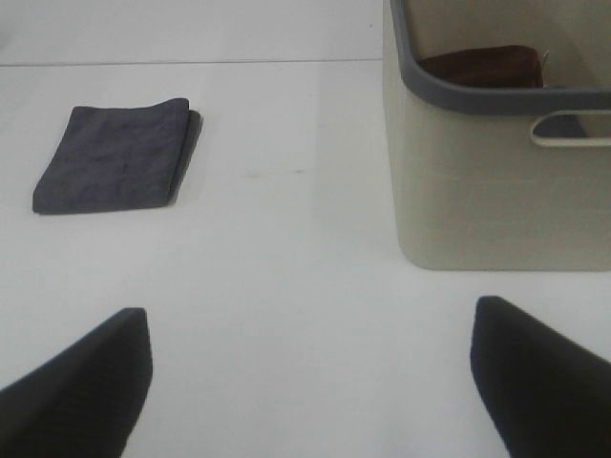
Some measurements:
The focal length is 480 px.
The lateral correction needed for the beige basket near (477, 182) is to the right.
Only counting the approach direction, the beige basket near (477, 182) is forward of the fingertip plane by 22 centimetres.
